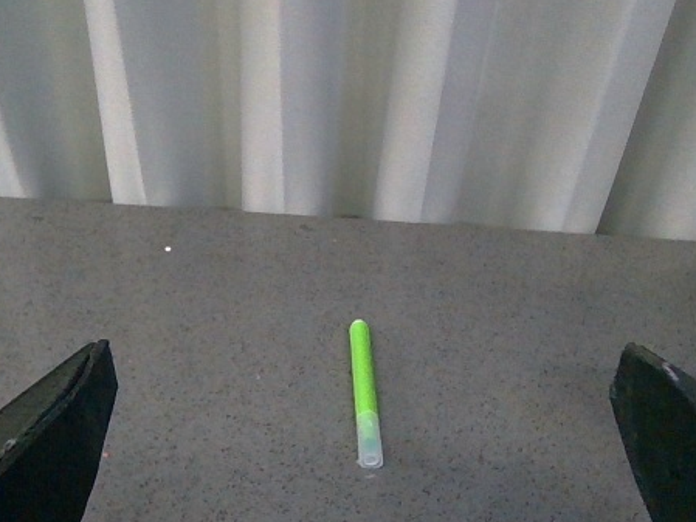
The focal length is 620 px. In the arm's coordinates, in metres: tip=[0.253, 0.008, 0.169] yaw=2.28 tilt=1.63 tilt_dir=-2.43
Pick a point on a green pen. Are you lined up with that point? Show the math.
Green pen: pixel (366, 400)
Where the gripper would land if lowered straight down: below the image
Gap right in the image ≈ 0.045 m
Gap up in the image ≈ 0.261 m
Image right, in the arm's axes = (cos(yaw), sin(yaw)) = (cos(2.28), sin(2.28)) = (-0.651, 0.759)
Image up, in the arm's axes = (-sin(yaw), cos(yaw)) = (-0.759, -0.651)
Move = gap right * image right + gap up * image up = 0.045 * (-0.651, 0.759) + 0.261 * (-0.759, -0.651) = (-0.227, -0.136) m
New position = tip + move = (0.253, 0.008) + (-0.227, -0.136) = (0.026, -0.128) m
Length of the move = sqrt((-0.227)^2 + (-0.136)^2) = 0.265 m
Lined up (within 0.02 m)? 0.265 >= 0.02, so no
